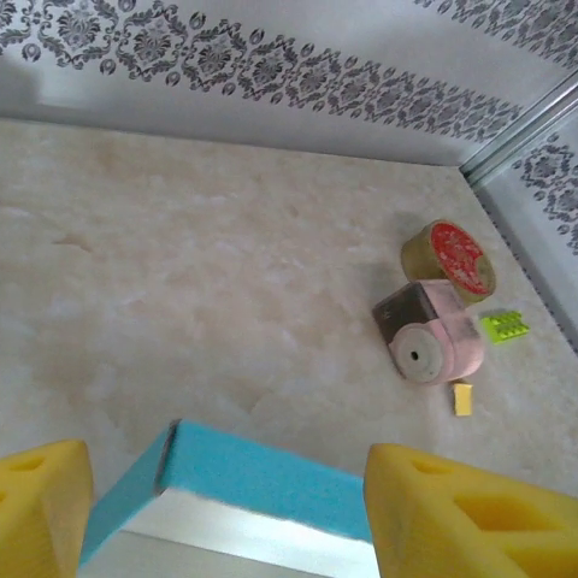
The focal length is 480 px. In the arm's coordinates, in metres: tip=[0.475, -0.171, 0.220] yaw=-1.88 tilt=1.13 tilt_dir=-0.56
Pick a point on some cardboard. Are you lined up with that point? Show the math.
Cardboard: pixel (210, 490)
Going straight down, the gripper lands at: (41, 559)
Error right in the picture ≈ 0.031 m
Error up in the picture ≈ 0.012 m
Picture right, in the arm's axes = (cos(yaw), sin(yaw)) = (cos(-1.88), sin(-1.88)) = (-0.304, -0.953)
Picture up, in the arm's axes = (-sin(yaw), cos(yaw)) = (0.953, -0.304)
Move = error right × picture right + error up × picture up = 0.031 × (-0.304, -0.953) + 0.012 × (0.953, -0.304) = (0.002, -0.033) m
Target = tip + move = (0.475, -0.171) + (0.002, -0.033) = (0.477, -0.204) m
Length of the move = √(0.002² + (-0.033)²) = 0.033 m
Lined up (within 0.02 m)? 0.033 ≥ 0.02, so no
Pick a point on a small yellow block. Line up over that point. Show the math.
Small yellow block: pixel (464, 390)
Going straight down, the gripper lands at: (41, 559)
Error right in the picture ≈ 0.347 m
Error up in the picture ≈ 0.155 m
Picture right, in the arm's axes = (cos(yaw), sin(yaw)) = (cos(-1.88), sin(-1.88)) = (-0.304, -0.953)
Picture up, in the arm's axes = (-sin(yaw), cos(yaw)) = (0.953, -0.304)
Move = error right × picture right + error up × picture up = 0.347 × (-0.304, -0.953) + 0.155 × (0.953, -0.304) = (0.042, -0.378) m
Target = tip + move = (0.475, -0.171) + (0.042, -0.378) = (0.517, -0.549) m
Length of the move = √(0.042² + (-0.378)²) = 0.380 m
Already lined up (within 0.02 m)? 0.380 ≥ 0.02, so no
